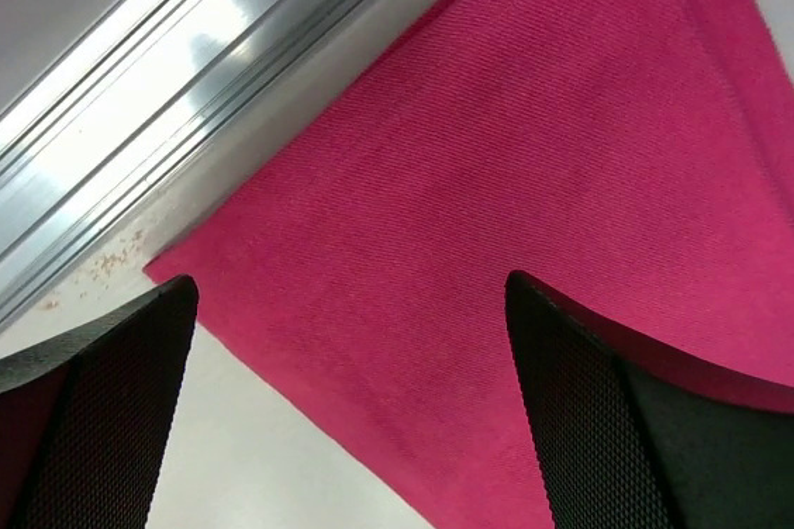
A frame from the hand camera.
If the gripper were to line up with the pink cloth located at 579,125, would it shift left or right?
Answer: Right.
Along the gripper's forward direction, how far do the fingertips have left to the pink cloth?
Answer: 7.5cm.
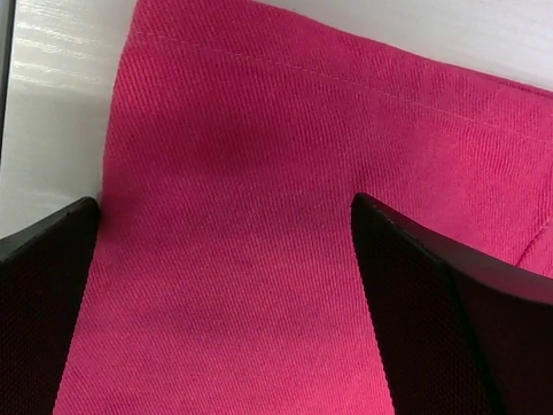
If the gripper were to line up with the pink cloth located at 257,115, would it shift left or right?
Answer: Right.
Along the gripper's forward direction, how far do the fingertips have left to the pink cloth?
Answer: 2.3cm.
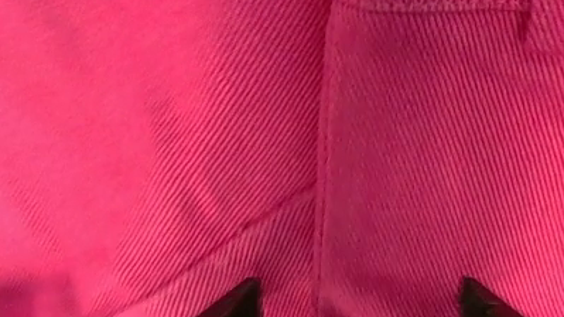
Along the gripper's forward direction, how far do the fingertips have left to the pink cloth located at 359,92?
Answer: 2.3cm.
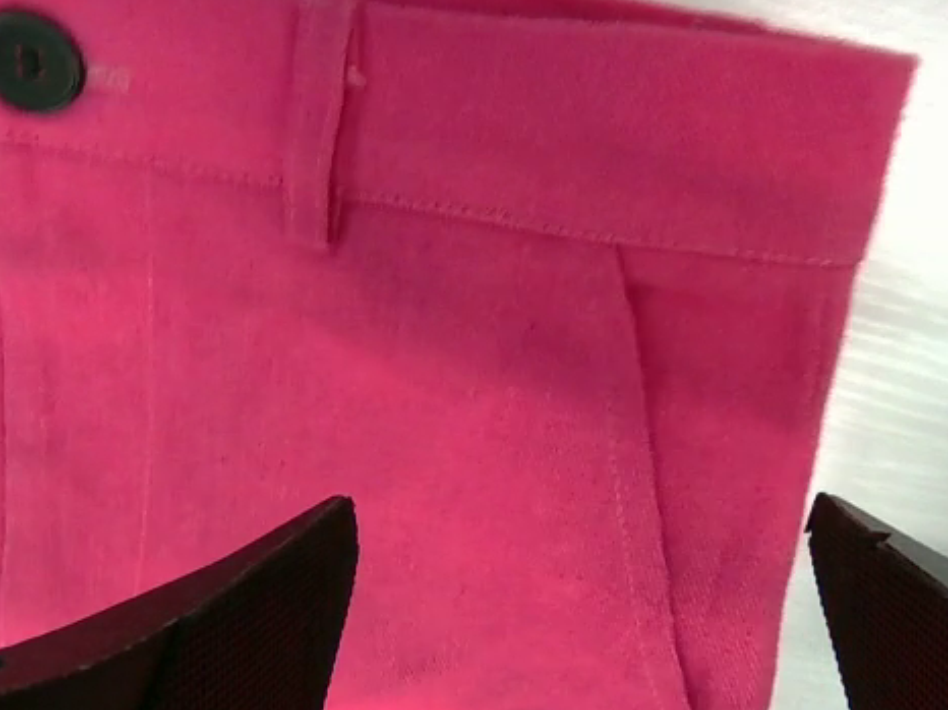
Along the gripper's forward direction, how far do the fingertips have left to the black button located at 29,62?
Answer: 8.5cm.
